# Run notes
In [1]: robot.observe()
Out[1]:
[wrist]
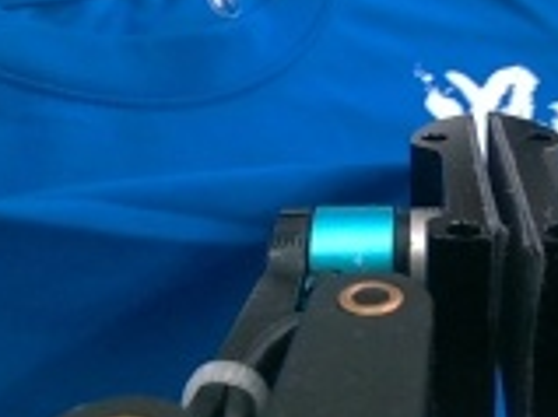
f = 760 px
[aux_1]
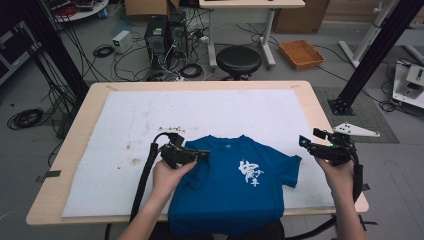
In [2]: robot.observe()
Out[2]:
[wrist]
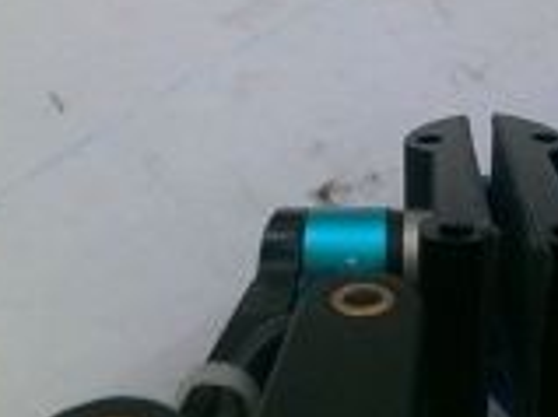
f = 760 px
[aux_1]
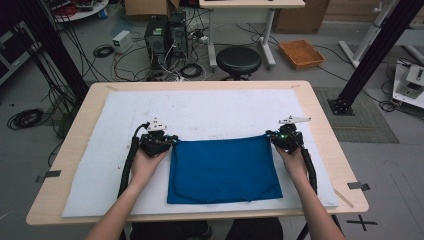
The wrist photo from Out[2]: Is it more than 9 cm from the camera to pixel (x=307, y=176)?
Yes

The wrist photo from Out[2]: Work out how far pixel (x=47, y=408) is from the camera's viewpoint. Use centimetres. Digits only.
12.5

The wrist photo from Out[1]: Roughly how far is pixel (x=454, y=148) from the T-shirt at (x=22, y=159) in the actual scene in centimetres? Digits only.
8.9

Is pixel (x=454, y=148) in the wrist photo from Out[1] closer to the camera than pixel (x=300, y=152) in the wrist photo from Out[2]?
Yes

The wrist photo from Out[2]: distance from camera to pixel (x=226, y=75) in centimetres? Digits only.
15.8

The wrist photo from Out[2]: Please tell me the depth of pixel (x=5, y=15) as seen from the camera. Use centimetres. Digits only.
17.1

